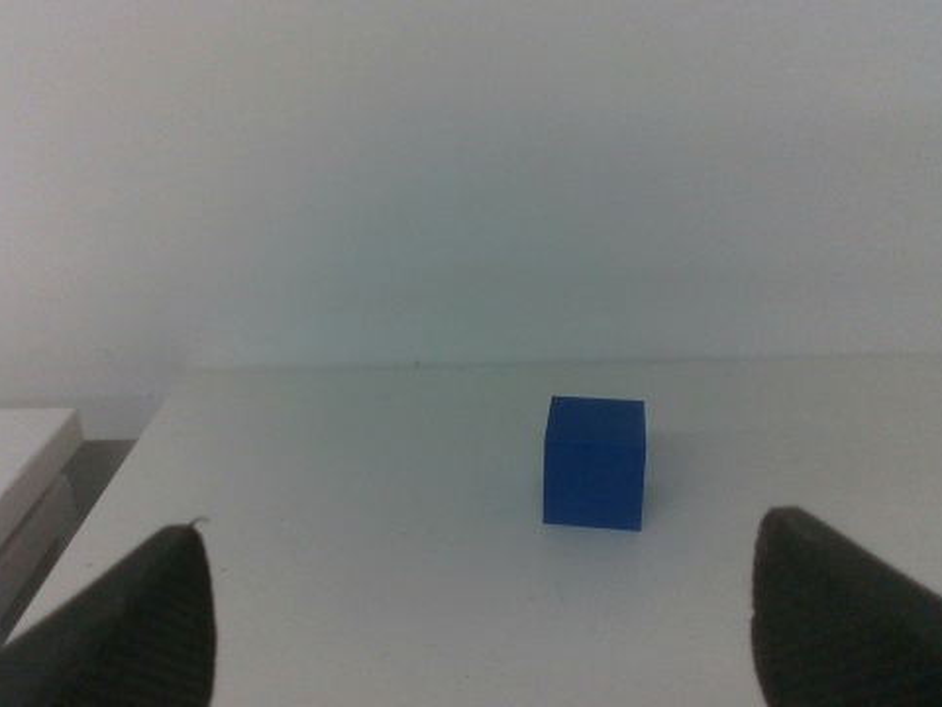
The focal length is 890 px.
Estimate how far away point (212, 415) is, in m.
0.592
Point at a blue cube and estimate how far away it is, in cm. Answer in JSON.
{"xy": [591, 462], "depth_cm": 44.9}
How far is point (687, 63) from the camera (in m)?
0.556
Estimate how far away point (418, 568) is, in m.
0.437
